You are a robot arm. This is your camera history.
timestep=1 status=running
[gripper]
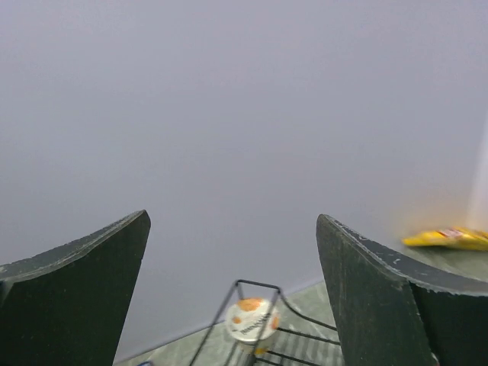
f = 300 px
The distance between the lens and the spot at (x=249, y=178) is 652 mm.
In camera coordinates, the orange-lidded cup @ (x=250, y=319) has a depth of 527 mm.
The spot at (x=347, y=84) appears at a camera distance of 633 mm.
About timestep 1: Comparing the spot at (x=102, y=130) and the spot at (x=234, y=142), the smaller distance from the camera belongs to the spot at (x=102, y=130).
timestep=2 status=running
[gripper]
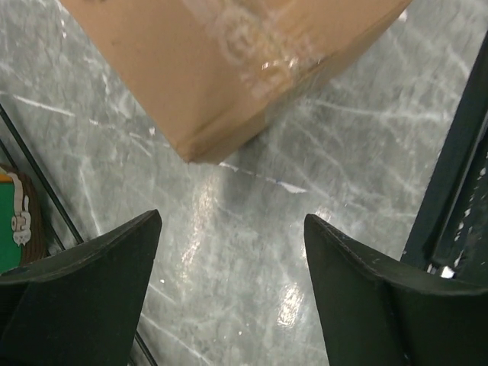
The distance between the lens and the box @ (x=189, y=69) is 169 mm.
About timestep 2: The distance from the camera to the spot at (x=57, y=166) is 284 mm.
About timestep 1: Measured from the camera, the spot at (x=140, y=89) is 521 mm away.
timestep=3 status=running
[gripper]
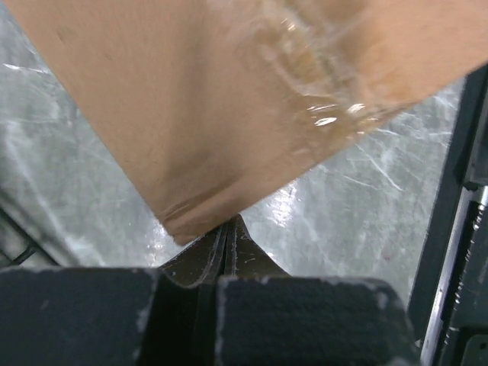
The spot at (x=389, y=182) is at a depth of 227 mm.
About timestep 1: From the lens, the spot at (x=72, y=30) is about 460 mm away.
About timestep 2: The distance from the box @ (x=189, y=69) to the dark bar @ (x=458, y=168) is 249 mm.
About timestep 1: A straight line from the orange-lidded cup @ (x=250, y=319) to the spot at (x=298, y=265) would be 300 mm long.
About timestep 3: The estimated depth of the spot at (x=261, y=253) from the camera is 93 mm.
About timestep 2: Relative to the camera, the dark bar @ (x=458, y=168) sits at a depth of 266 mm.
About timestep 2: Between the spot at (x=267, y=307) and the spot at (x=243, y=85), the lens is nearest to the spot at (x=243, y=85).
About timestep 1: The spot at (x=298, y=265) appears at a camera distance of 795 mm.
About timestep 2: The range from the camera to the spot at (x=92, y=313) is 85 mm.
